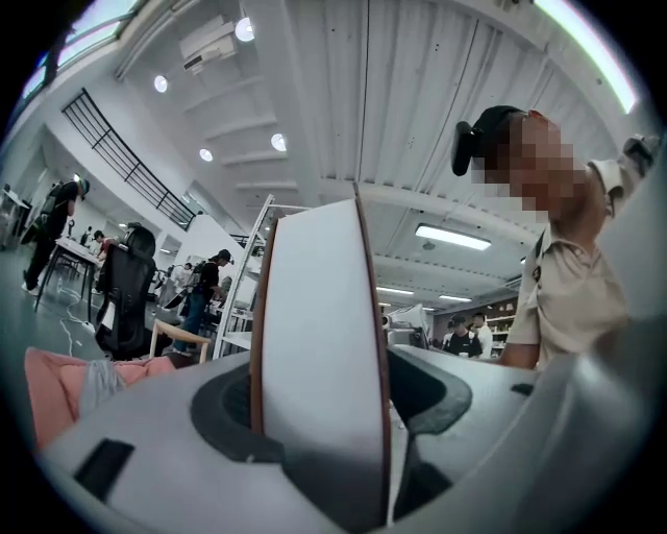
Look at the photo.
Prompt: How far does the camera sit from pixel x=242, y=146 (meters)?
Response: 4.01 m or so.

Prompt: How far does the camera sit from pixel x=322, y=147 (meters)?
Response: 1.47 m or so.

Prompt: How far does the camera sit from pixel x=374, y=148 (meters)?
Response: 1.38 m or so.

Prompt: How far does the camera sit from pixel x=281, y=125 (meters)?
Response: 1.07 m or so.

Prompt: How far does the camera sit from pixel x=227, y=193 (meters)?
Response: 6.22 m or so.

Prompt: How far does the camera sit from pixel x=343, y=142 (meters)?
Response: 1.38 m or so.

